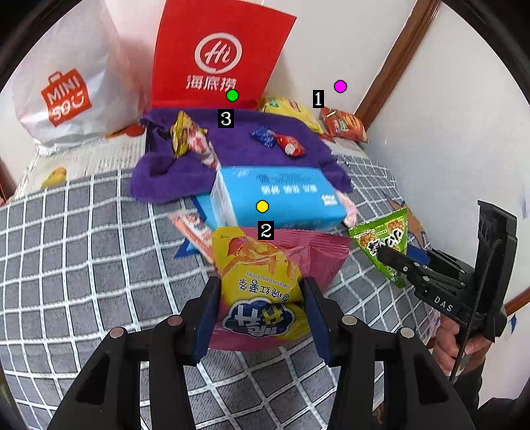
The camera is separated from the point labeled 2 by 8 in.
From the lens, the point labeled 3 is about 13 in away.
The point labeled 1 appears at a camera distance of 20 in.
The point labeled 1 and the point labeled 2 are 23 in apart.
